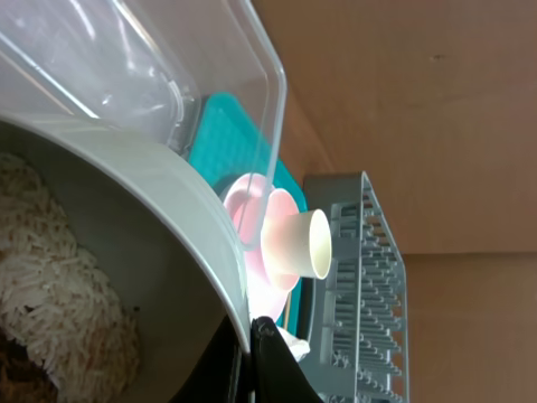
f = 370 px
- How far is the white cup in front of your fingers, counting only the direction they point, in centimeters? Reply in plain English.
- 25.6 cm ahead.
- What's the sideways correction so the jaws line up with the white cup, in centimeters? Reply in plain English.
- Best guess: 5.0 cm right.
